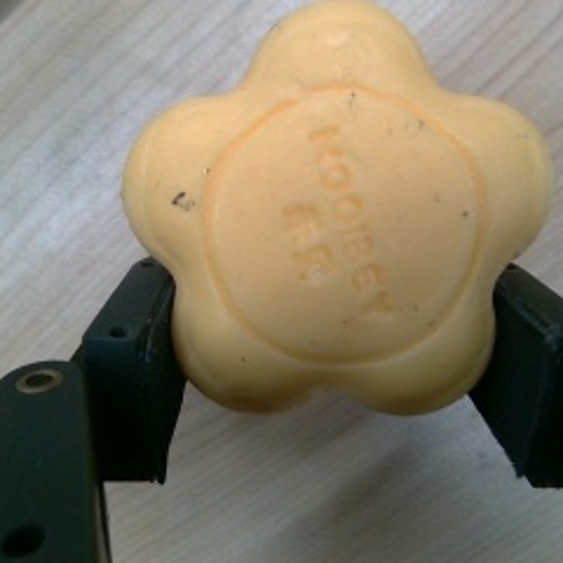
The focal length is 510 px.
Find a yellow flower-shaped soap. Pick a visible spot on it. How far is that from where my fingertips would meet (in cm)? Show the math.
Where the fingertips would meet: at (315, 290), depth ≈ 11.2 cm
Yellow flower-shaped soap: at (336, 193), depth ≈ 6.3 cm
Ahead = object depth - fingertip depth = 6.3 - 11.2 = -4.9 cm
Right of the fingertips ≈ -0.2 cm
Down from the fingertips ≈ -1.3 cm
Straight-line distance = √(ahead² + right² + down²) = √((-4.9)² + (-0.2)² + (-1.3)²) = 5.1 cm
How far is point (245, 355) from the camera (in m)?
0.07
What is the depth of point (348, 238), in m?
0.06
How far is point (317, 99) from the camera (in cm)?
6.3
